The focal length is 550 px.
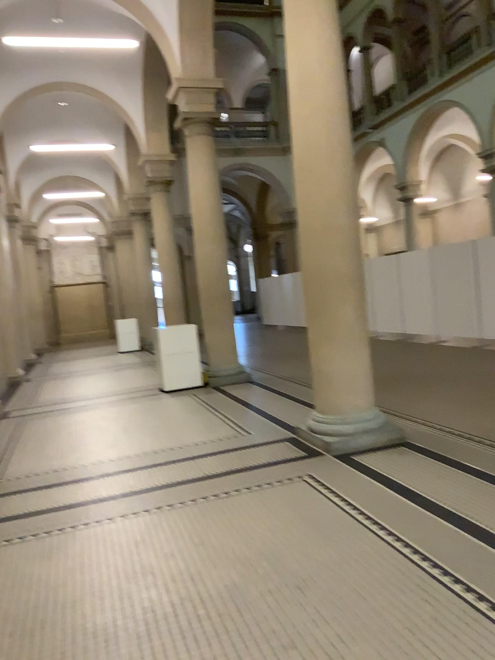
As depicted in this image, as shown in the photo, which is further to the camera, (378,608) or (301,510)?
(301,510)

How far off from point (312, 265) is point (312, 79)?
1497 mm

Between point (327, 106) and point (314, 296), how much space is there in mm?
1566

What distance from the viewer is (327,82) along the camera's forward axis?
4523 millimetres

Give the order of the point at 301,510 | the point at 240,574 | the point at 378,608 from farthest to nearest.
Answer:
the point at 301,510 > the point at 240,574 > the point at 378,608

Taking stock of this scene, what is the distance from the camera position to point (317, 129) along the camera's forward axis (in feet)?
14.8

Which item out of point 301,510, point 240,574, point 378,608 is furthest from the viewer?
point 301,510

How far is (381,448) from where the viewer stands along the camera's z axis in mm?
4457

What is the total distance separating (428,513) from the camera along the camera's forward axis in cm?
326

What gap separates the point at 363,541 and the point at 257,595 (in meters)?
0.72

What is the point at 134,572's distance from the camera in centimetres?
289

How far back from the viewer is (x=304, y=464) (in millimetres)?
4340

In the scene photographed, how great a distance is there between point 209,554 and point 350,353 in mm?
2229

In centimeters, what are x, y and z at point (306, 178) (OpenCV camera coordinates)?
(48, -125, 458)

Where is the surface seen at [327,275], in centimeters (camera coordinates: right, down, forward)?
(67, -44, 465)

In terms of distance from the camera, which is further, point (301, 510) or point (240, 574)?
point (301, 510)

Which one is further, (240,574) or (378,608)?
(240,574)

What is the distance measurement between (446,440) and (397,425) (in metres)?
0.45

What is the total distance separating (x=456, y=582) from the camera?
98.5 inches

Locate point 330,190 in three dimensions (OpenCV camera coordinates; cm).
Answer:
(68, -114, 459)

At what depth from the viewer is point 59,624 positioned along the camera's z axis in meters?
2.49

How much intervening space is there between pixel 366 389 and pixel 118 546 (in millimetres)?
2423

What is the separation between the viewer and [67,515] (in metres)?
3.81
